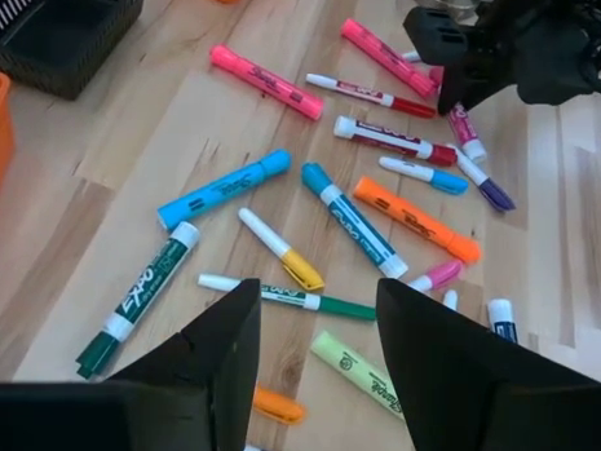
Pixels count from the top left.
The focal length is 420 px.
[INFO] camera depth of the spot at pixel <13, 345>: 26 cm
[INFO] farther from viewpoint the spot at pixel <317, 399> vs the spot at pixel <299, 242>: the spot at pixel <299, 242>
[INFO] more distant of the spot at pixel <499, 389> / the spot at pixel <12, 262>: the spot at pixel <12, 262>
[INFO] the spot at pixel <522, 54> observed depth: 30 cm
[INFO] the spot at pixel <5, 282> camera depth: 27 cm
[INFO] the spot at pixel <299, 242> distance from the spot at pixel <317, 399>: 12 cm
